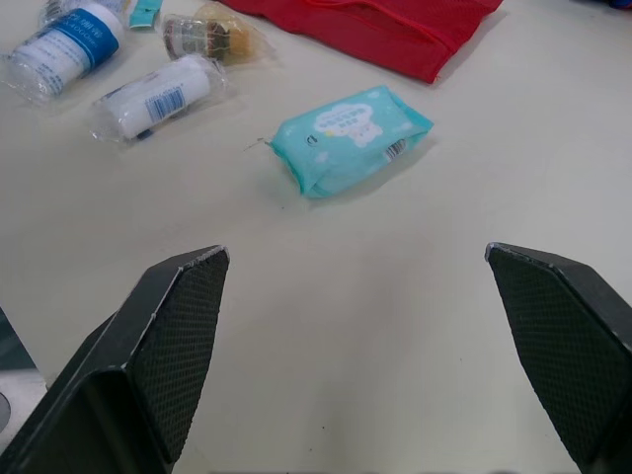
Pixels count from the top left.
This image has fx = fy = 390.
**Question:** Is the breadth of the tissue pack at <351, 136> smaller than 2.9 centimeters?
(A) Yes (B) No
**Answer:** B

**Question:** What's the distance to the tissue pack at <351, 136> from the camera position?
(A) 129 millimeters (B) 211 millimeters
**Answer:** B

